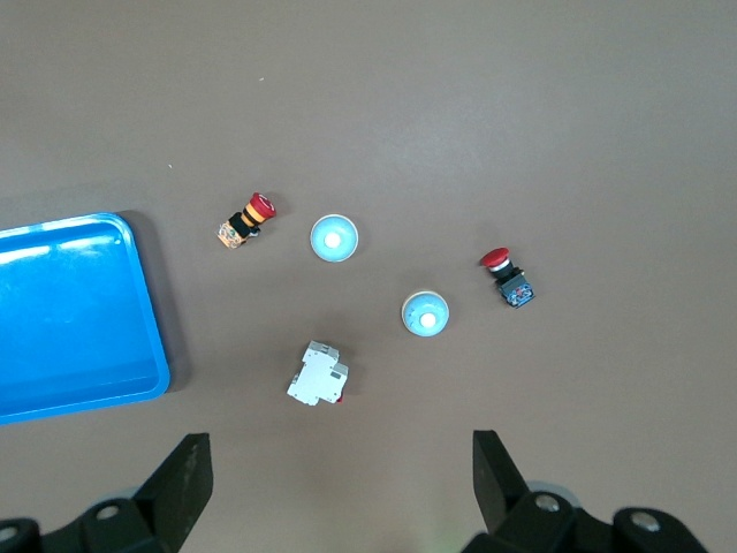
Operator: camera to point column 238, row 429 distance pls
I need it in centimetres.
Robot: Somewhere near 65.6 centimetres.
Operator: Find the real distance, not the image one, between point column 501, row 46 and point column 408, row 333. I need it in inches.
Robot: It comes to 15.5 inches.
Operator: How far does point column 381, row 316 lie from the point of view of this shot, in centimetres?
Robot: It's about 62.4 centimetres away.
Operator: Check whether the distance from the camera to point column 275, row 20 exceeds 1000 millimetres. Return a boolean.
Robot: False
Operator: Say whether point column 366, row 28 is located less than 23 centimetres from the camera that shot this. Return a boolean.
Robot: False
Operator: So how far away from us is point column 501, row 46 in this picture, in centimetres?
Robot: Depth: 56.0 centimetres.
